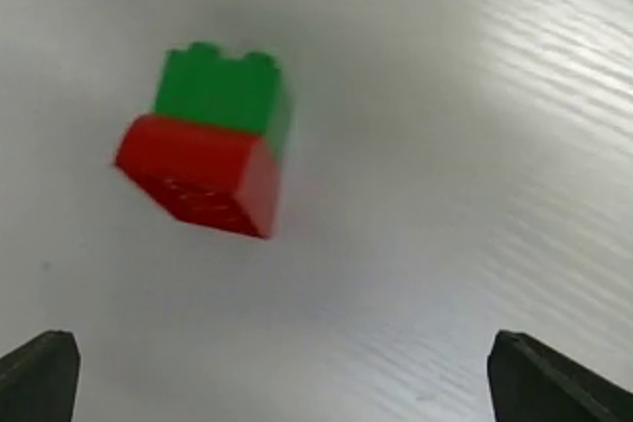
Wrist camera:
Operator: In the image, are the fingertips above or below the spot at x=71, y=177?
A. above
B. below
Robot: B
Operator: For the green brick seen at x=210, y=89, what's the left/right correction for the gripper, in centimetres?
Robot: 1.9cm to the left
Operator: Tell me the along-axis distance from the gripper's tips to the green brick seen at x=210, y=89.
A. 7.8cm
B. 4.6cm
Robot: A
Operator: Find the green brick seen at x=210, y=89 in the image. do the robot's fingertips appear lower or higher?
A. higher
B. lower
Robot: B
